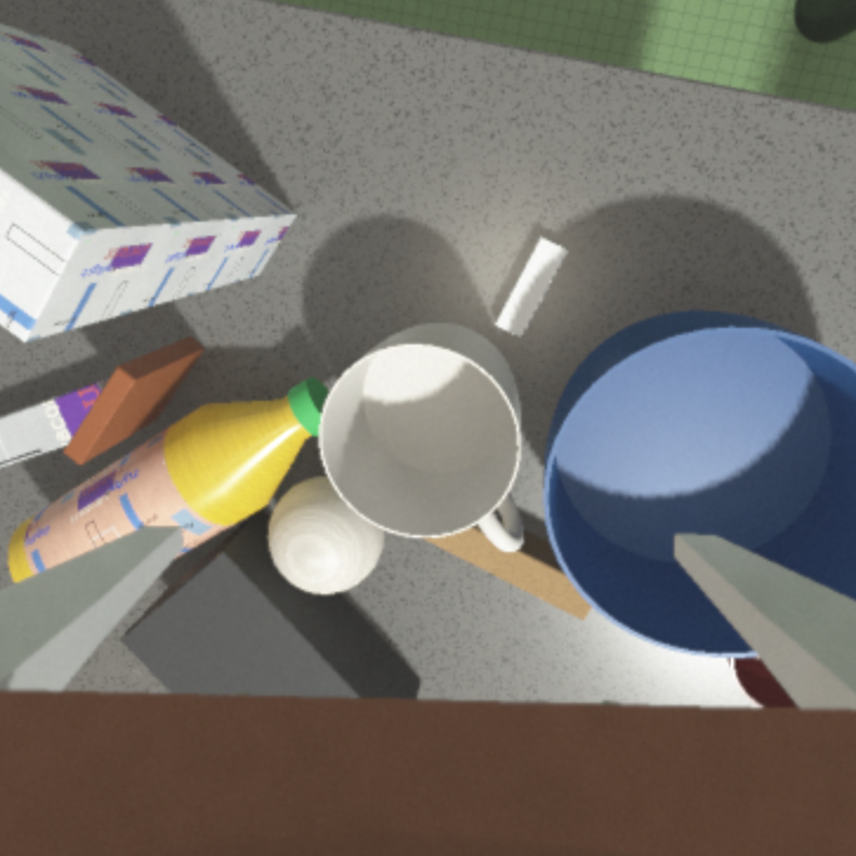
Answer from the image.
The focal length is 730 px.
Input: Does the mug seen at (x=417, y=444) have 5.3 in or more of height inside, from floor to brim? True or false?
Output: False.
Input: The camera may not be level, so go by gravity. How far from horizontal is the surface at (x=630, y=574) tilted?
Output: 85 deg.
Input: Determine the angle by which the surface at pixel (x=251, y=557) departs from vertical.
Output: 0 deg.
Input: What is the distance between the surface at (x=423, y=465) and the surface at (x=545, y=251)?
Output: 5.6 in.
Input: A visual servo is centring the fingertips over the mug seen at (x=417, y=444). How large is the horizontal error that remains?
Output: 2.2 in.
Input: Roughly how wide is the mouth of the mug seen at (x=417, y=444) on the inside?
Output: 3.7 in.
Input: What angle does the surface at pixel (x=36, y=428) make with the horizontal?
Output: 0 deg.
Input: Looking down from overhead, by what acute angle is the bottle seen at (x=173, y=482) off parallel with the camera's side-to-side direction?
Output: 33 deg.
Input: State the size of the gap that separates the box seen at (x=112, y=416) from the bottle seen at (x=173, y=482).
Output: 0.3 in.
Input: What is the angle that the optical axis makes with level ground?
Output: 70 deg.
